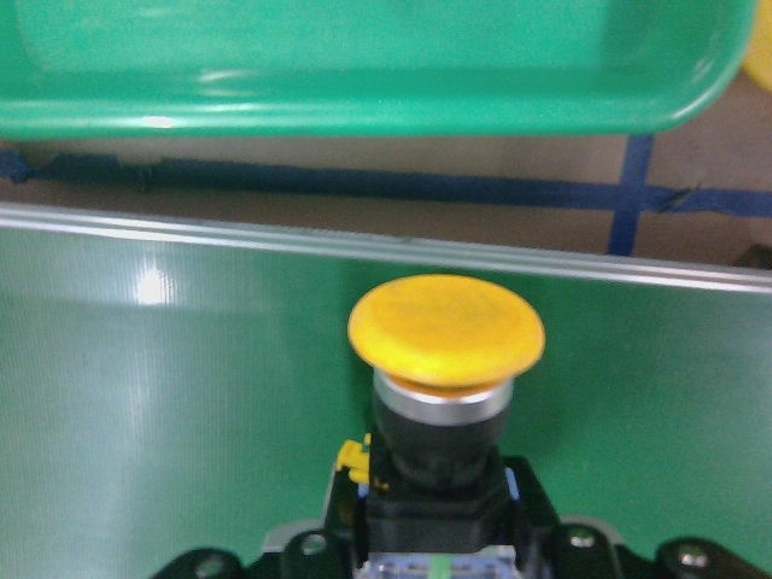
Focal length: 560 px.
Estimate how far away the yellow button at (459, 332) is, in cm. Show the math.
True size ≈ 4.4 cm
Edges: (349, 332), (543, 332)
Size in the image = 543 - 349 = 194 px
Distance from the camera = focal length × true size / size in the image = 560 × 4.4 / 194 = 12.7 cm
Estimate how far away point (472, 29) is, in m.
0.19
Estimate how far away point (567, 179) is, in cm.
20.9
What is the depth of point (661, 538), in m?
0.17
